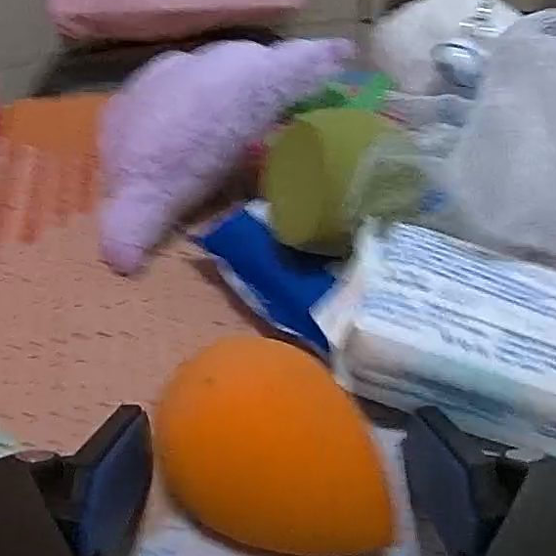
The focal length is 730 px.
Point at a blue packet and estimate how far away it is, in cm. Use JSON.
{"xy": [276, 275], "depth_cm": 19.8}
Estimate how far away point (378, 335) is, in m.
0.153
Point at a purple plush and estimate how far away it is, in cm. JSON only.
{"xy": [194, 137], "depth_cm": 23.6}
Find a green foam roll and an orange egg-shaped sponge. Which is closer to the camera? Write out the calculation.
Green foam roll: pixel (324, 173), depth ~ 18.0 cm
Orange egg-shaped sponge: pixel (276, 444), depth ~ 12.3 cm
Compare the depths: 12.3 < 18.0
Closer to the camera: orange egg-shaped sponge
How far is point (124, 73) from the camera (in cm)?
84.5
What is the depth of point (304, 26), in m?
1.072
